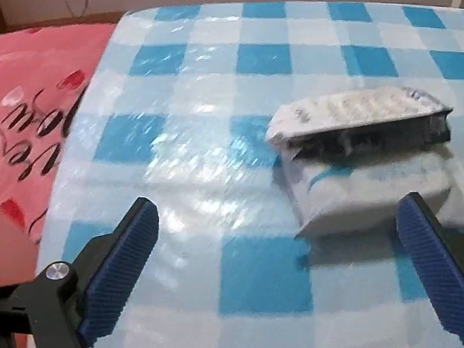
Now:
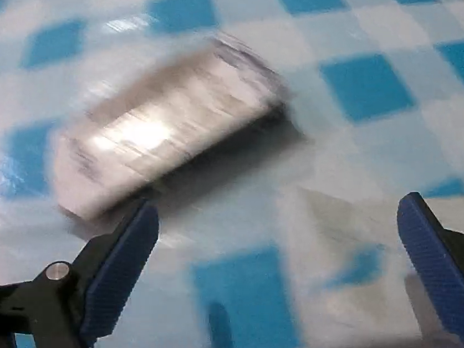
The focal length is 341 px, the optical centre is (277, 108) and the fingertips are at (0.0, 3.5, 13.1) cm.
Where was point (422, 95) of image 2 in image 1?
out of view
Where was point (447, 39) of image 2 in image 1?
out of view
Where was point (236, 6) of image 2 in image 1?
[407, 64]
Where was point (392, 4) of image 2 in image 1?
out of view
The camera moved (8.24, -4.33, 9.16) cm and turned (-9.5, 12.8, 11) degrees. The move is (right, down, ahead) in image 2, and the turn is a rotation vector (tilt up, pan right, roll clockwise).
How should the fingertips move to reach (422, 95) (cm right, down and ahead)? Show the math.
In image 1: out of view, so can't triangulate
Estimated depth ≈ 23.2 cm
Right of the camera ≈ 10.5 cm
Down from the camera ≈ -1.0 cm
From the fingertips = (right, down, depth) − fingertips = (10.5, -1.0, 23.2) − (0.0, 3.5, 13.1) = (10.5, -4.5, 10.1) cm
Between the fingers? no
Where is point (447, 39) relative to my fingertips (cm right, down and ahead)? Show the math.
In image 1: out of view, so can't triangulate
Estimated depth ≈ 27.7 cm
Right of the camera ≈ 15.4 cm
Down from the camera ≈ -6.2 cm
From the fingertips = (right, down, depth) − fingertips = (15.4, -6.2, 27.7) − (0.0, 3.5, 13.1) = (15.4, -9.7, 14.6) cm
Between the fingers? no
